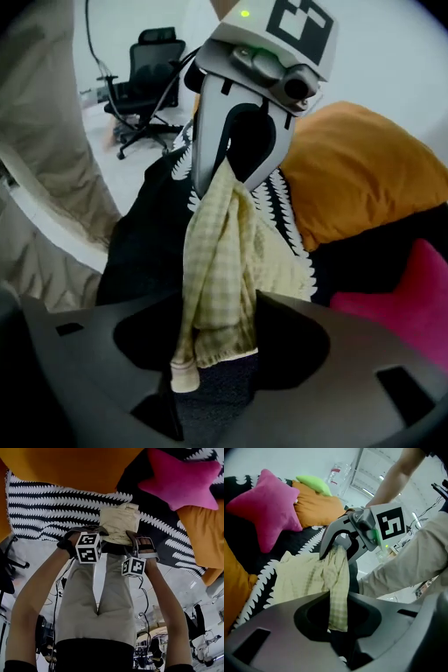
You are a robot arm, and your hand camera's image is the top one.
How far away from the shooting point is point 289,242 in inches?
9.79

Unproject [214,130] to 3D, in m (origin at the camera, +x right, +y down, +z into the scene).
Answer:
(-0.007, -0.072, 0.089)

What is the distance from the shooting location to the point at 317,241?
24.0 centimetres

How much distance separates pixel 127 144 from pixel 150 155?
245 mm

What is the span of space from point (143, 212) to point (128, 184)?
32.39 inches

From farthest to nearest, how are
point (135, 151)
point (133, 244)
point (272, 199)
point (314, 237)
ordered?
1. point (135, 151)
2. point (272, 199)
3. point (314, 237)
4. point (133, 244)

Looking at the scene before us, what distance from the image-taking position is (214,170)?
104 millimetres

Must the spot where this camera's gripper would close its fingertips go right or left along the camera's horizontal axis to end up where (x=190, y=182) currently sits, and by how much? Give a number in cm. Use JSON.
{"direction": "left", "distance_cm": 6.4}

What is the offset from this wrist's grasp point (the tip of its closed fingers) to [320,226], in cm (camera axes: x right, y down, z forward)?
(19.8, -4.9, 12.1)

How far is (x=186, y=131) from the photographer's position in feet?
1.381

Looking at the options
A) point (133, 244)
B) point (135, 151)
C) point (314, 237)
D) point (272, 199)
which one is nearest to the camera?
point (133, 244)

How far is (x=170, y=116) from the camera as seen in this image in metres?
1.075

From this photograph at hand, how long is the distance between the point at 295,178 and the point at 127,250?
0.381 m

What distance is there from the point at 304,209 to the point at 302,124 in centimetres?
35.1

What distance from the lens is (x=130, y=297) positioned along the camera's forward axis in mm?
151

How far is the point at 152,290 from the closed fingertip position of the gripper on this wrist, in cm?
11.8

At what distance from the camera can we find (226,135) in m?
0.094

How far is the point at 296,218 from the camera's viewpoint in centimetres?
26.9

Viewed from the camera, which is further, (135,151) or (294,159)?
(135,151)

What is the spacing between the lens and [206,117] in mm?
82

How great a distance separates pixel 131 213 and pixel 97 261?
0.576 meters

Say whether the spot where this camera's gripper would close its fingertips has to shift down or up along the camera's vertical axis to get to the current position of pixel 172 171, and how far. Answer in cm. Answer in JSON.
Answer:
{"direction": "up", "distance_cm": 18.3}

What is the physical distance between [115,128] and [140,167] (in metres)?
0.686

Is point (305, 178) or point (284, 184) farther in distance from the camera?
point (284, 184)

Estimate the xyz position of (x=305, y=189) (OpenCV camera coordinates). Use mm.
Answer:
(178, -75, 259)

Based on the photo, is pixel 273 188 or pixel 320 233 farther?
pixel 273 188

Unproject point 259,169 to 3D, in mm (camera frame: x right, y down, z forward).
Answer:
(35, -54, 122)
